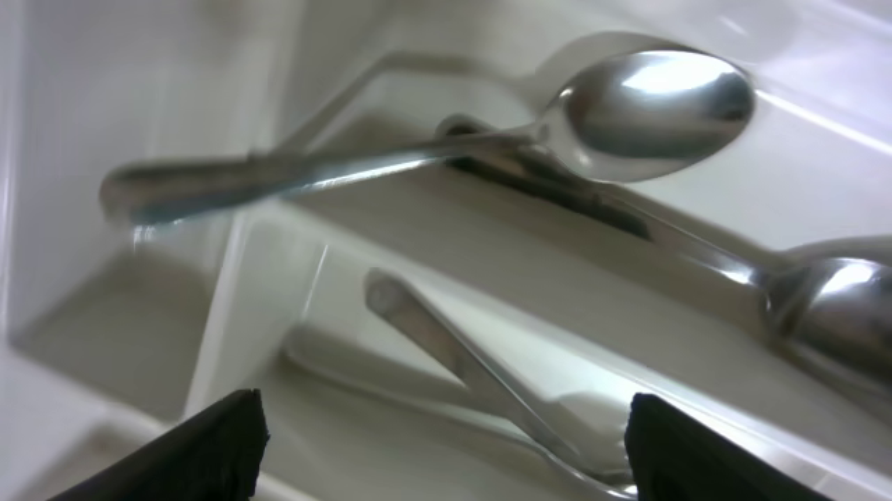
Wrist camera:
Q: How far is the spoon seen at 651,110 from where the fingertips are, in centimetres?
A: About 11.9 cm
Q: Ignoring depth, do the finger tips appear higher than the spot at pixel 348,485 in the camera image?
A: Yes
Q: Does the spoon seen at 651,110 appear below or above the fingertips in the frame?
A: Above
